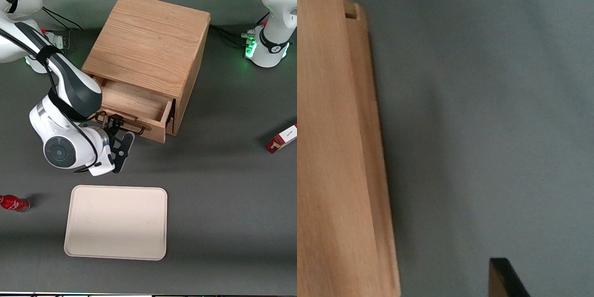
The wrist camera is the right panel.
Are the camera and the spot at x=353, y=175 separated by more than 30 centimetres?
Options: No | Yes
No
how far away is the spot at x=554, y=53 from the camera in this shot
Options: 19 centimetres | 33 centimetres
33 centimetres
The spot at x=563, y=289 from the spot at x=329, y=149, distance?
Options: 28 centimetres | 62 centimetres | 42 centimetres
28 centimetres
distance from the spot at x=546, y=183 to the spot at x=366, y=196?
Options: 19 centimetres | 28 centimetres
19 centimetres
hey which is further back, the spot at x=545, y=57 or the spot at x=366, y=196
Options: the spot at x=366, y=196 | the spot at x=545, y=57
the spot at x=545, y=57
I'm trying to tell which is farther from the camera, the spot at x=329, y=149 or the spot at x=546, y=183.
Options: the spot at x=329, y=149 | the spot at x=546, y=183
the spot at x=546, y=183
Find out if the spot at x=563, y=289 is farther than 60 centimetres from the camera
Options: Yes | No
No
